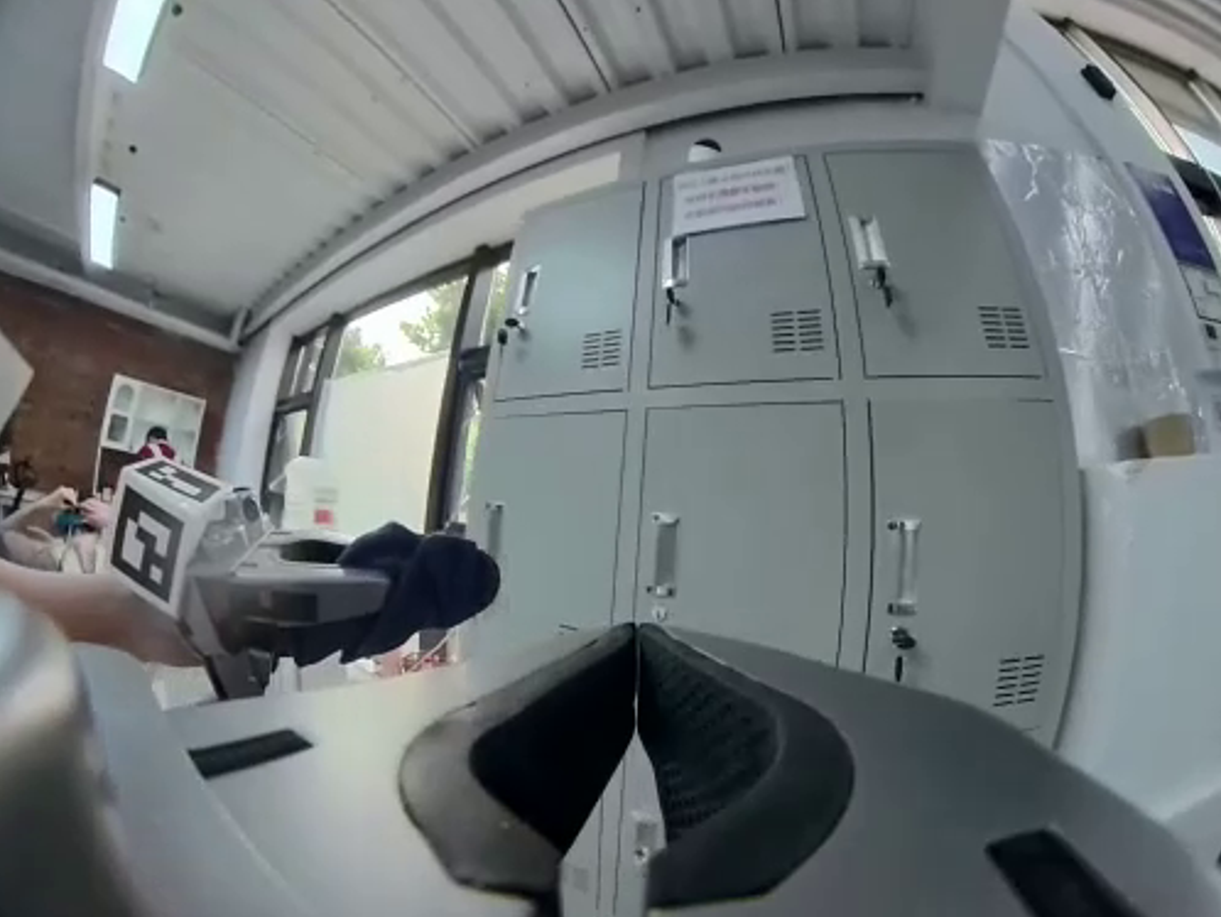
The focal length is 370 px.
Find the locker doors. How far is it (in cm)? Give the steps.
Location: (766, 445)
Edge pixels: (677, 529), (842, 529)
Size in the image = 842 - 677 = 165 px
Real size ≈ 20.7 cm
Depth = focal length * real size / size in the image = 370 * 20.7 / 165 = 46.4 cm
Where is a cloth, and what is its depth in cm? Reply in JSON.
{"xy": [418, 577], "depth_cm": 21.3}
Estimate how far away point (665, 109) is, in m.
1.158
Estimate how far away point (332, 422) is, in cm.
237.6
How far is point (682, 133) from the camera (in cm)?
122.4
